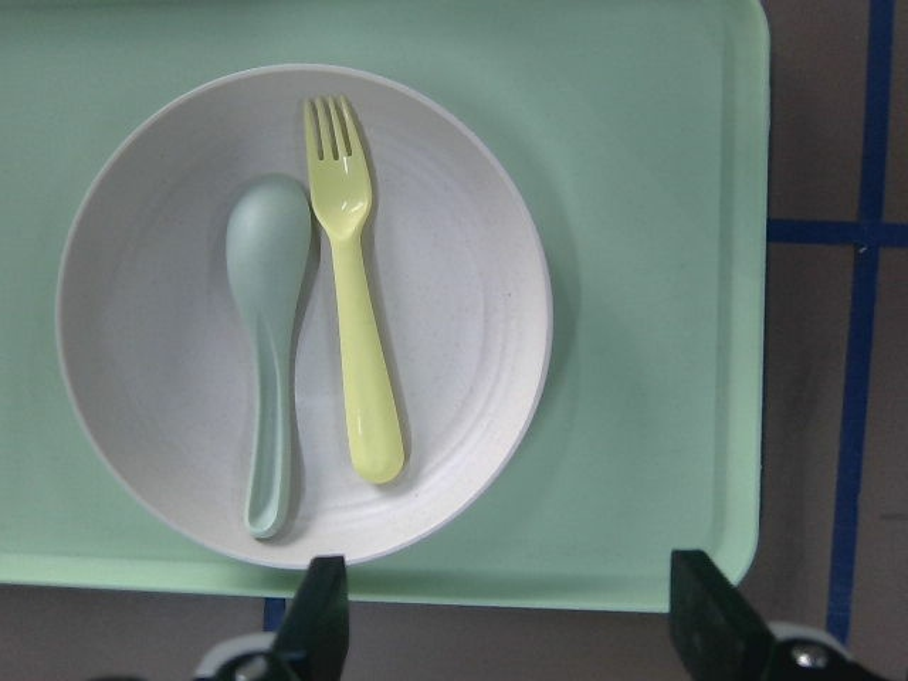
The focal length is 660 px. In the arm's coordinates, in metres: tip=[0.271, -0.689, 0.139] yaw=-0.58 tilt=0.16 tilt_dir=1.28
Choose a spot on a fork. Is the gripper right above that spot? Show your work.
Fork: pixel (335, 155)
Where the gripper would land: (501, 490)
Error right in the image ≈ -0.066 m
Error up in the image ≈ 0.142 m
Image right, in the arm's axes = (cos(yaw), sin(yaw)) = (cos(-0.58), sin(-0.58)) = (0.836, -0.548)
Image up, in the arm's axes = (-sin(yaw), cos(yaw)) = (0.548, 0.836)
Move = error right * image right + error up * image up = -0.066 * (0.836, -0.548) + 0.142 * (0.548, 0.836) = (0.023, 0.155) m
Goal = tip + move = (0.271, -0.689) + (0.023, 0.155) = (0.294, -0.534) m
Length of the move = sqrt(0.023^2 + 0.155^2) = 0.157 m
Lined up (within 0.02 m)? 0.157 >= 0.02, so no
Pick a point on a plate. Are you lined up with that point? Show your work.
Plate: pixel (156, 353)
Where the gripper would land: (501, 490)
Error right in the image ≈ -0.145 m
Error up in the image ≈ 0.062 m
Image right, in the arm's axes = (cos(yaw), sin(yaw)) = (cos(-0.58), sin(-0.58)) = (0.836, -0.548)
Image up, in the arm's axes = (-sin(yaw), cos(yaw)) = (0.548, 0.836)
Move = error right * image right + error up * image up = -0.145 * (0.836, -0.548) + 0.062 * (0.548, 0.836) = (-0.087, 0.131) m
Goal = tip + move = (0.271, -0.689) + (-0.087, 0.131) = (0.184, -0.558) m
Length of the move = sqrt((-0.087)^2 + 0.131^2) = 0.157 m
Lined up (within 0.02 m)? 0.157 >= 0.02, so no
